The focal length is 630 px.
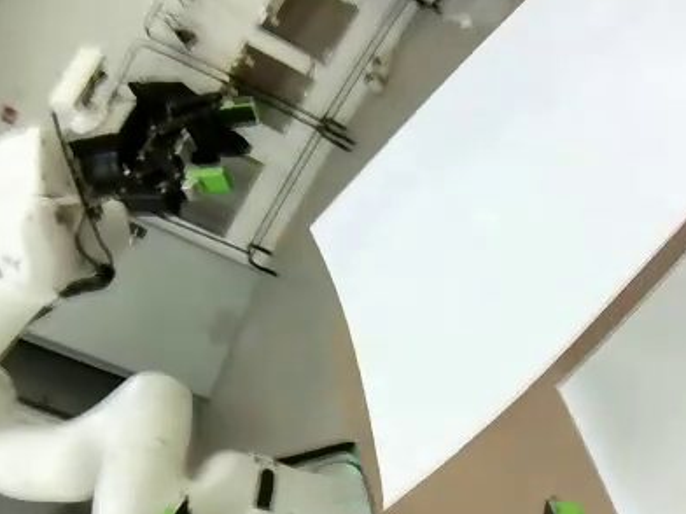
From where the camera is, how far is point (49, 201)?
579 millimetres

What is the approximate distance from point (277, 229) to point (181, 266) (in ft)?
2.55

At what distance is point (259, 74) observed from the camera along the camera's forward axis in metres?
4.19

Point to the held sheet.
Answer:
(587, 165)

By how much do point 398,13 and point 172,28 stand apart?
150.8 centimetres

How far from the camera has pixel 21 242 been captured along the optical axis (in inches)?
23.77

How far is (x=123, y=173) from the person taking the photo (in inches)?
22.24

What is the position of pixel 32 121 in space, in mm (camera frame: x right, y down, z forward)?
(-2185, -998, 4054)

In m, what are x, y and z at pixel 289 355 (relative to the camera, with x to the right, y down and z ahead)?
(-0.311, 0.570, 3.634)

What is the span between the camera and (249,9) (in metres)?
3.97

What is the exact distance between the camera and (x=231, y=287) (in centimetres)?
479.9

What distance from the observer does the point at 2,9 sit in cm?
364.3

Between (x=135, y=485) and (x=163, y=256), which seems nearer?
(x=135, y=485)

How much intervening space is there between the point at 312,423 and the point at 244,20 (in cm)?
264.1

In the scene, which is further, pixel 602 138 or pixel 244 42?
pixel 244 42

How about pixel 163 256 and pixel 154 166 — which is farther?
pixel 163 256

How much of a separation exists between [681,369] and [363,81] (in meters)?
4.11

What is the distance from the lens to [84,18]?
12.453ft
